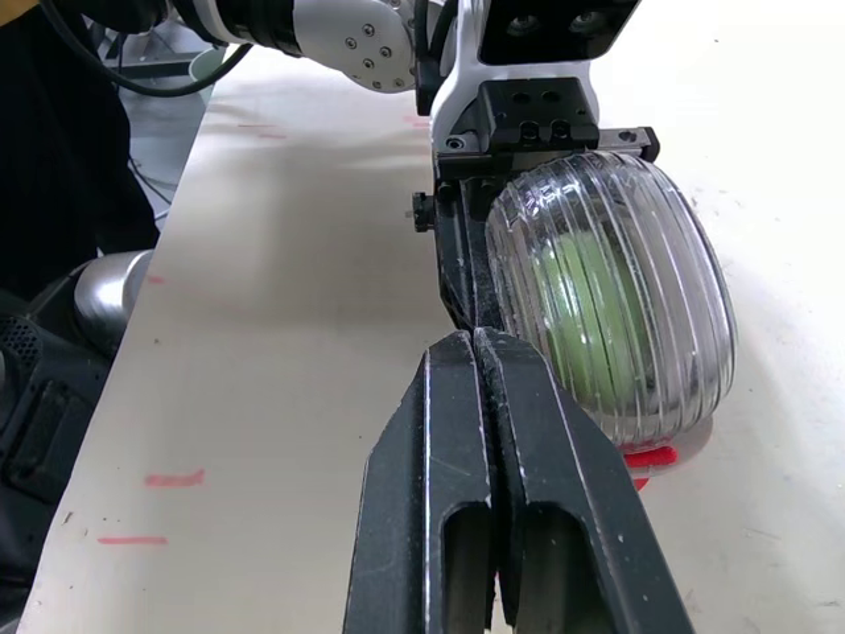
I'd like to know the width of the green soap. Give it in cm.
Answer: 1.8 centimeters
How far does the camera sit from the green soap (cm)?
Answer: 9.9 centimeters
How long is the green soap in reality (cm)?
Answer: 3.5 centimeters
